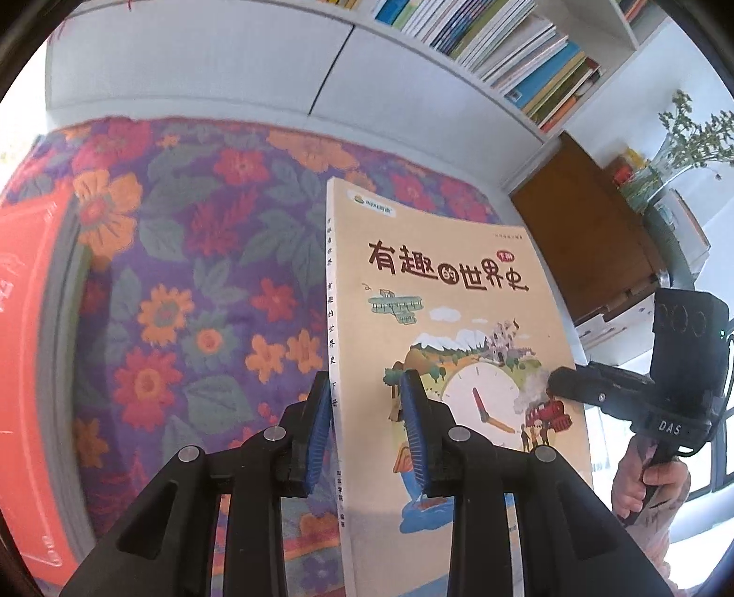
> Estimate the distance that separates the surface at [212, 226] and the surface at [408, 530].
roughly 239 mm
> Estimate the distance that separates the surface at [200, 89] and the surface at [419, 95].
roughly 349 mm
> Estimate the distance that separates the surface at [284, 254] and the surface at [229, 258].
roughly 45 mm
